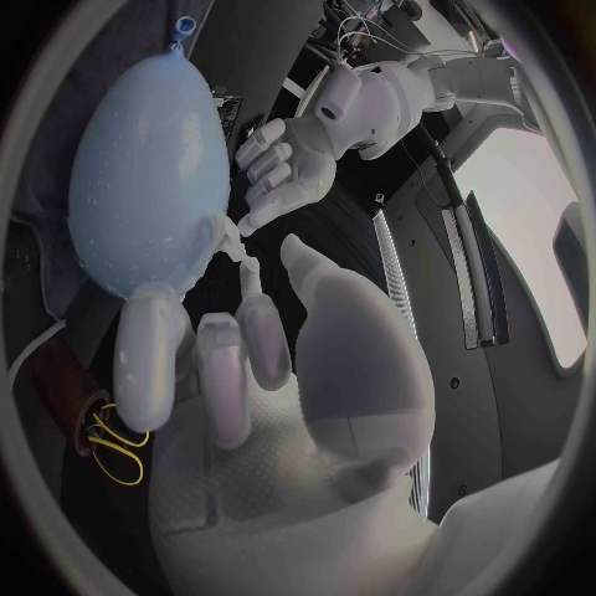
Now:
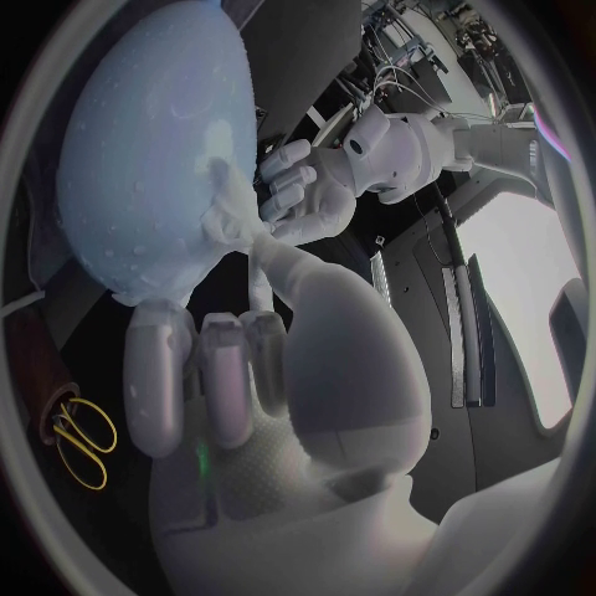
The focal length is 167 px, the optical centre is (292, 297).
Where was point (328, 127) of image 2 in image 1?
[308, 95]
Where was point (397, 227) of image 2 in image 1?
[395, 181]
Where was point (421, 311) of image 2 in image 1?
[429, 261]
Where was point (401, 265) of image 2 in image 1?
[404, 218]
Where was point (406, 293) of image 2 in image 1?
[413, 246]
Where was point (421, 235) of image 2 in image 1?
[420, 184]
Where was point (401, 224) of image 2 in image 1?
[399, 177]
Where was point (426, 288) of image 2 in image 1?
[432, 237]
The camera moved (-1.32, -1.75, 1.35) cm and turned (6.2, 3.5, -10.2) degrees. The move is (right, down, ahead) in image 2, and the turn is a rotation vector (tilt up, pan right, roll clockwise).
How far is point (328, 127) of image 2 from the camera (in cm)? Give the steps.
In image 1: (308, 95)
Lens distortion: too large to triangulate
Depth by eye ≈ 102.5 cm
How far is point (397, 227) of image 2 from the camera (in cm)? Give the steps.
In image 1: (395, 181)
Lens distortion: too large to triangulate
Depth by eye ≈ 251.3 cm
